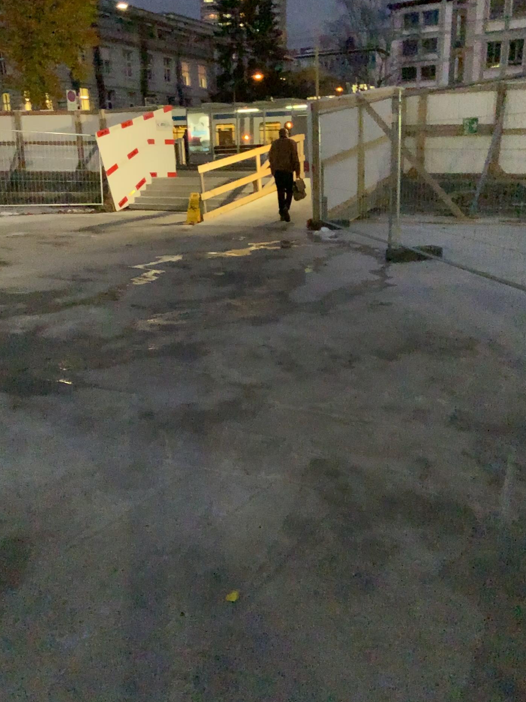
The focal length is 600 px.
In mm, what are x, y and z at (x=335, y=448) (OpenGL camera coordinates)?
(370, -499, -3052)

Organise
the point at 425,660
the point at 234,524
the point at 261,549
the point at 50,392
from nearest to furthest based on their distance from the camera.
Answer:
the point at 425,660 < the point at 261,549 < the point at 234,524 < the point at 50,392

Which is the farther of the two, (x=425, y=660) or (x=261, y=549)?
(x=261, y=549)

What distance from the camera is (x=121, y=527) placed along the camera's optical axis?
8.17 ft

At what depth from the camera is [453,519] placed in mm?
2448

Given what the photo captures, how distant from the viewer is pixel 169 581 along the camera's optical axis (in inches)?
86.0

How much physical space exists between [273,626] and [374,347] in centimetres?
277

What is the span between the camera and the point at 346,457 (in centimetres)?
297

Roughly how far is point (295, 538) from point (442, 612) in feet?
2.03

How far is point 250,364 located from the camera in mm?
4217

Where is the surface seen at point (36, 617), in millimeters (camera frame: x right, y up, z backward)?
(-766, -903, -2033)

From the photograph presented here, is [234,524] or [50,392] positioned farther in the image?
[50,392]

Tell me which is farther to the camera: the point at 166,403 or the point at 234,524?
the point at 166,403

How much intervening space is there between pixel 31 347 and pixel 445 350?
10.5ft

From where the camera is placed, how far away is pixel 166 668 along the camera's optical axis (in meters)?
1.83

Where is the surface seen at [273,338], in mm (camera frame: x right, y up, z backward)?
(82, 97, -4714)

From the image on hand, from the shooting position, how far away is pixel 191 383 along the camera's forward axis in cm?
391

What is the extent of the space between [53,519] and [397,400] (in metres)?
2.02

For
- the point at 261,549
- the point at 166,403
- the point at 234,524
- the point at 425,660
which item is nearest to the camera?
the point at 425,660

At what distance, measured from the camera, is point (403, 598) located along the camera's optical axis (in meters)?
2.06

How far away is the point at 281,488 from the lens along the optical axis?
2.73 meters

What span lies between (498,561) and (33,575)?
1723 millimetres

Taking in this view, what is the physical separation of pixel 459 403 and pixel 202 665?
2215 millimetres
